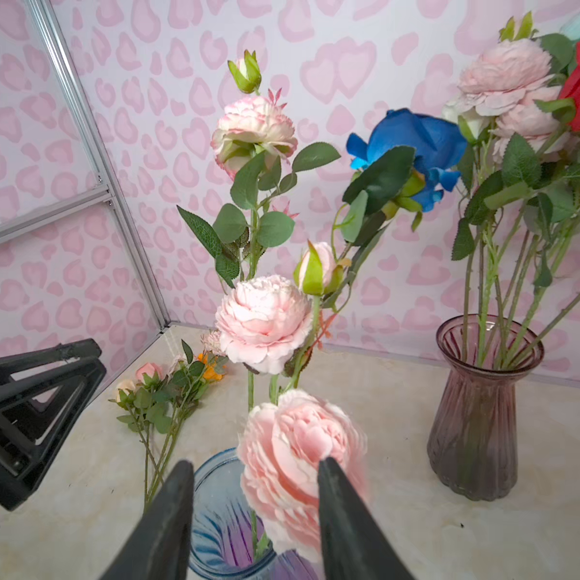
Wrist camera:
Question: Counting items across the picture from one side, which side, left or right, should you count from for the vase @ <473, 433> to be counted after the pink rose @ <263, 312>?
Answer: left

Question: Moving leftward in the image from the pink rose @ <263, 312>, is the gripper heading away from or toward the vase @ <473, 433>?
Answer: away from

